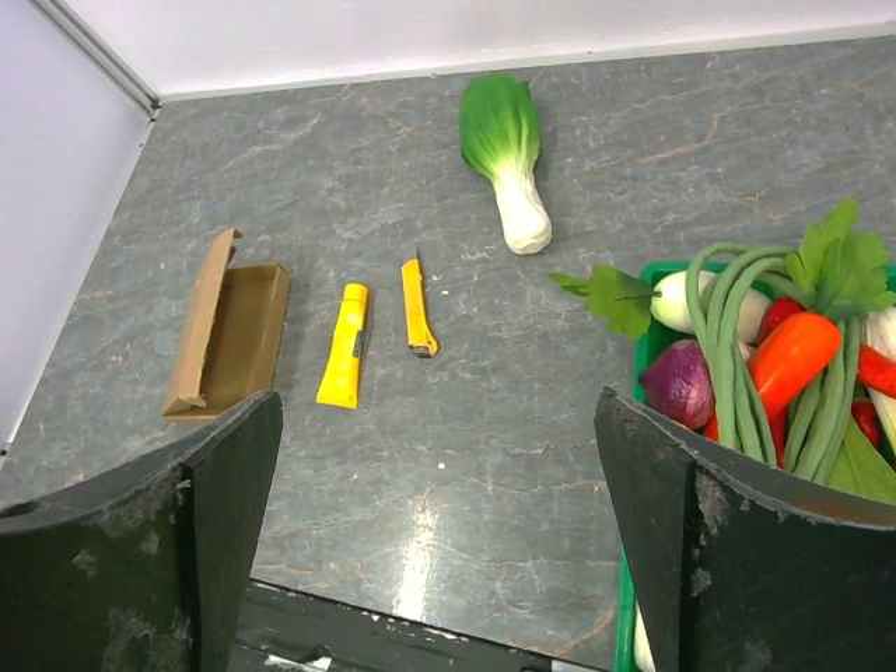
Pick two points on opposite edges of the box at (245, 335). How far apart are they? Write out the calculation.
Real size ≈ 11.4 cm
Endpoints: (186, 320), (278, 344)
Size in the image = √((278 − 186)² + (344 − 320)²) = 95 px
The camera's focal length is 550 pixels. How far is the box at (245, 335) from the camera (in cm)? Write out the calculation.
Distance = focal length × real size ÷ size in the image = 550 × 11.4 ÷ 95 = 66.0 cm
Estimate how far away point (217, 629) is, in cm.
10.7
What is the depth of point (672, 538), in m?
0.103
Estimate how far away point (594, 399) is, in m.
0.557
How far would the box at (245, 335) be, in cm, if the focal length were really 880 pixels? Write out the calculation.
Distance = focal length × real size ÷ size in the image = 880 × 11.4 ÷ 95 = 105.6 cm
